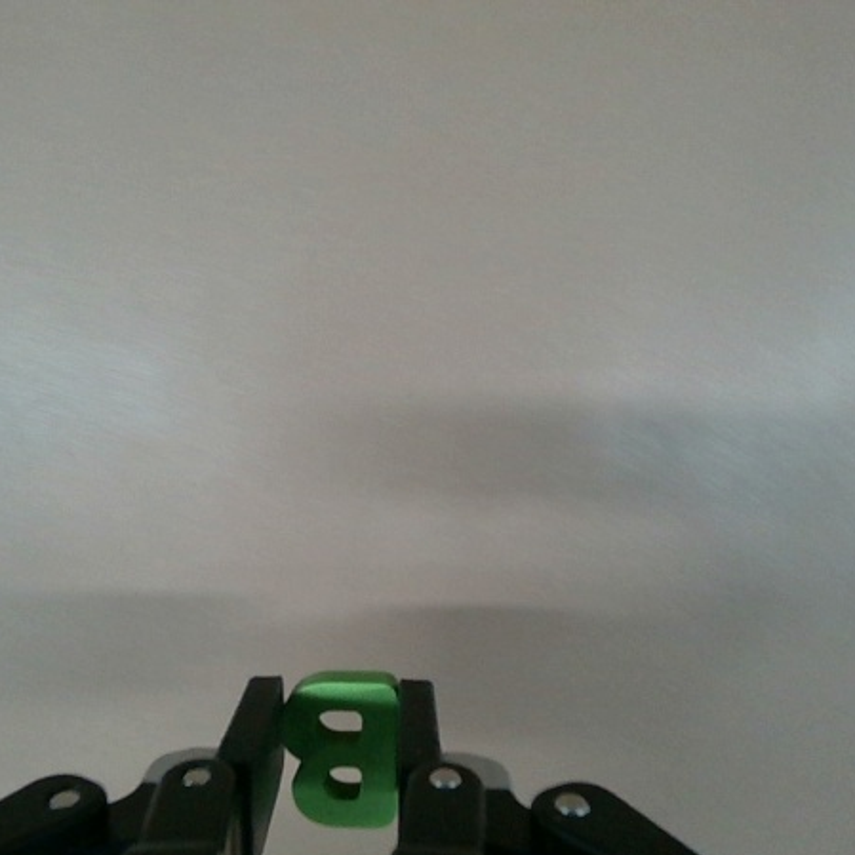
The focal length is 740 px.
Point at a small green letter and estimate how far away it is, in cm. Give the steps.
Position in the image: (326, 791)
Edge pixels: (340, 673), (340, 825)
Size in the image = 825 - 673 = 152 px
Physical size: about 3.0 cm
Depth = focal length * physical size / size in the image = 740 * 3.0 / 152 = 14.6 cm
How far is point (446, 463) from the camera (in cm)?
23.9
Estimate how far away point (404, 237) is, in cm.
23.4
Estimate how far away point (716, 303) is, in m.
0.242
